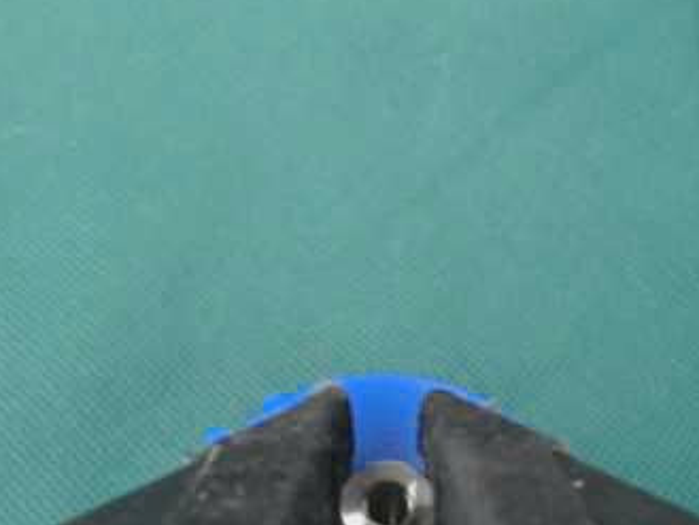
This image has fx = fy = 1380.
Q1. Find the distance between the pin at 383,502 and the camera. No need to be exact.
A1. approx. 16 cm

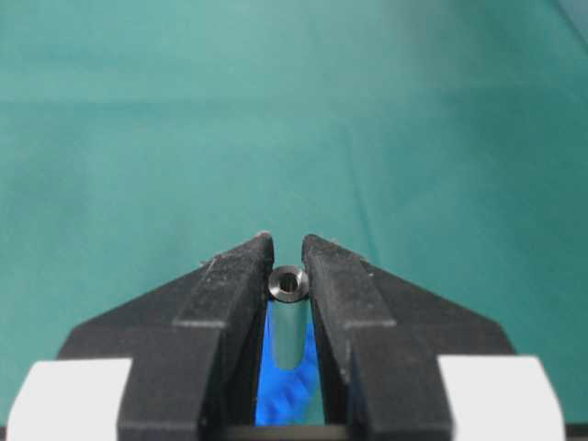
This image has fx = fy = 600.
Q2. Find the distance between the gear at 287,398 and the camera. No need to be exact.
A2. approx. 23 cm

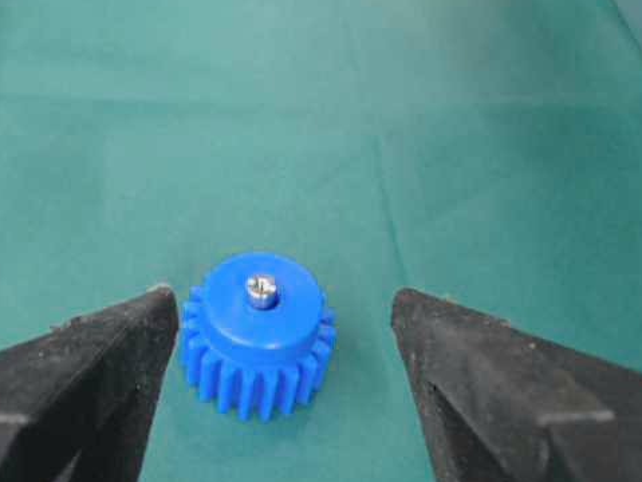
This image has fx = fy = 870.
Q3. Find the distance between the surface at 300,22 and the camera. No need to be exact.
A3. approx. 57 cm

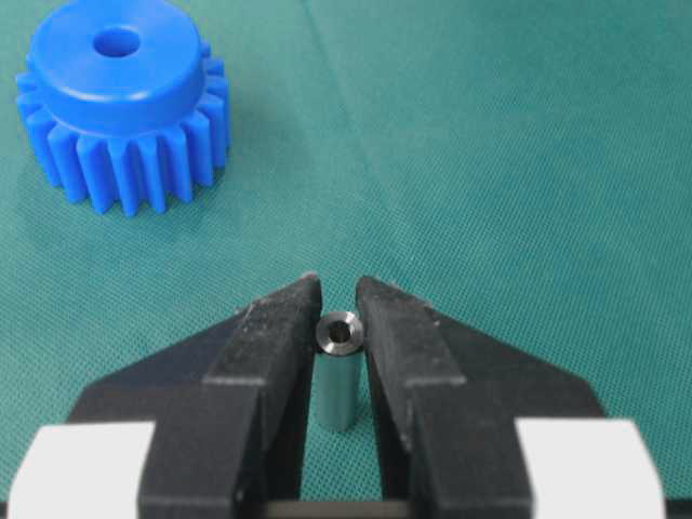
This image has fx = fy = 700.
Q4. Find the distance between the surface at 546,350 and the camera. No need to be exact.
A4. approx. 22 cm

